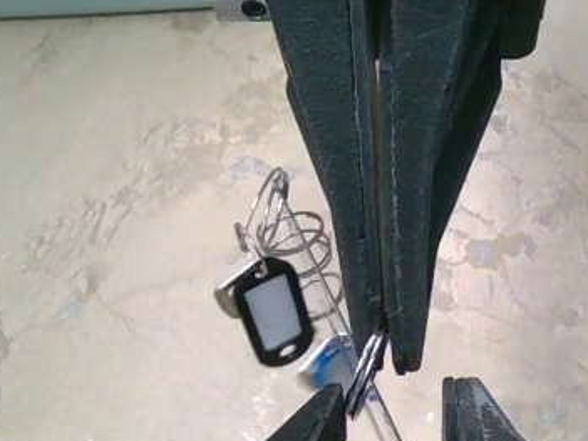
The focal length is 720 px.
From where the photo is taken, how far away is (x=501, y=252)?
18.37 inches

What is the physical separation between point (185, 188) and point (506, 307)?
0.869 feet

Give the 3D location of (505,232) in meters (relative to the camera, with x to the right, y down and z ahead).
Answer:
(0.144, 0.008, 0.476)

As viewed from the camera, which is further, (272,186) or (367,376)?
(272,186)

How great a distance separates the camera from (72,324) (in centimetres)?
51.5

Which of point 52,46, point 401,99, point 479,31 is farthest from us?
point 52,46

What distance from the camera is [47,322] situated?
20.56 inches

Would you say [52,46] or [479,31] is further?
[52,46]

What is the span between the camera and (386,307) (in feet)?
0.434

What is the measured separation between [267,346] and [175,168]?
0.195 meters

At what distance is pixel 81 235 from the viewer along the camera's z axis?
569 mm

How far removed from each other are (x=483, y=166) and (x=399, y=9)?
42.2 cm

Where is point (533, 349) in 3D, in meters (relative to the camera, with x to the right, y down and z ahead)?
(0.144, 0.078, 0.414)

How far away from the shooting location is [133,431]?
1.475ft

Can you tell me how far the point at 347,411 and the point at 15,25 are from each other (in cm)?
73.9

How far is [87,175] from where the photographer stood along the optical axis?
613 mm

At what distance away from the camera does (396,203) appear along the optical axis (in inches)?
4.90

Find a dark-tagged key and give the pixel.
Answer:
(270, 312)
